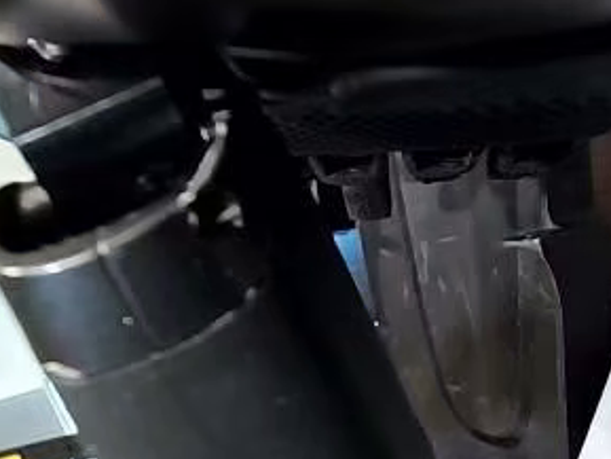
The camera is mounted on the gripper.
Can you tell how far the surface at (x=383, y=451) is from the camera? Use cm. 6.6 centimeters.
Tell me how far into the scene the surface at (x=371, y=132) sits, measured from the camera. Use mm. 71 millimeters.
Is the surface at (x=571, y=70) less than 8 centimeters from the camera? Yes.
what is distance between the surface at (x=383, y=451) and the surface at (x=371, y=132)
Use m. 0.035 meters.
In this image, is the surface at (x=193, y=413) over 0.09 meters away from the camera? No.
